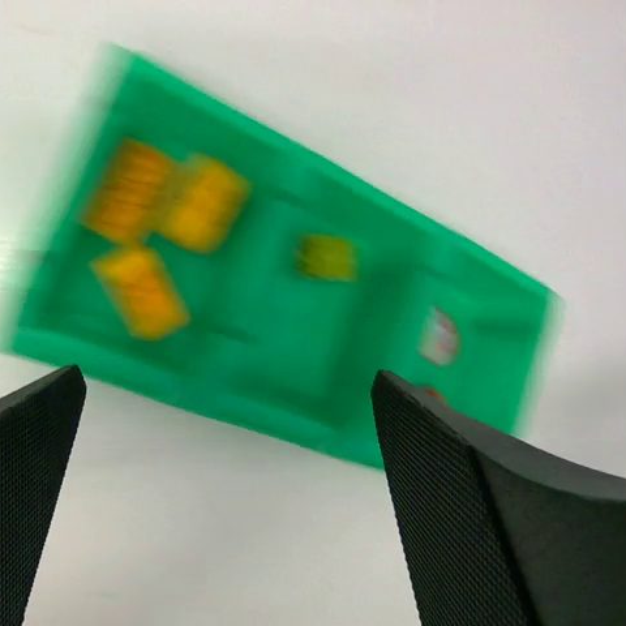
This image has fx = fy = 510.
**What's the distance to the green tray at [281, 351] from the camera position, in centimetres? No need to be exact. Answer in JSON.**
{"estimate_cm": 38}

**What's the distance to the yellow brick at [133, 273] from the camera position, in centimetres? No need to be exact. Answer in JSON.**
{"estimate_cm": 32}

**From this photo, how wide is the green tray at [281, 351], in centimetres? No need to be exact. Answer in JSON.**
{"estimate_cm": 18}

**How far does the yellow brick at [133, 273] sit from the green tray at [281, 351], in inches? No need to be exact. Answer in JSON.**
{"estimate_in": 5}

